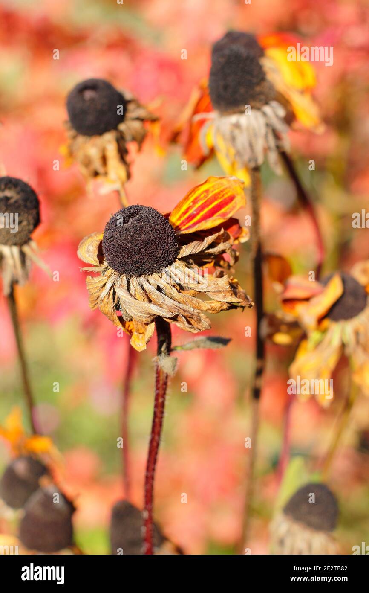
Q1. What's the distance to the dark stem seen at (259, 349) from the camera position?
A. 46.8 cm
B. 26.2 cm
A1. B.

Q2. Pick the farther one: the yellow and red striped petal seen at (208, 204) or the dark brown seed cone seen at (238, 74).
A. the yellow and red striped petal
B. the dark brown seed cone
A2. B.

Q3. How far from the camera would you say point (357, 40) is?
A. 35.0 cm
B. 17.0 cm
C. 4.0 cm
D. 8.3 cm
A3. A.

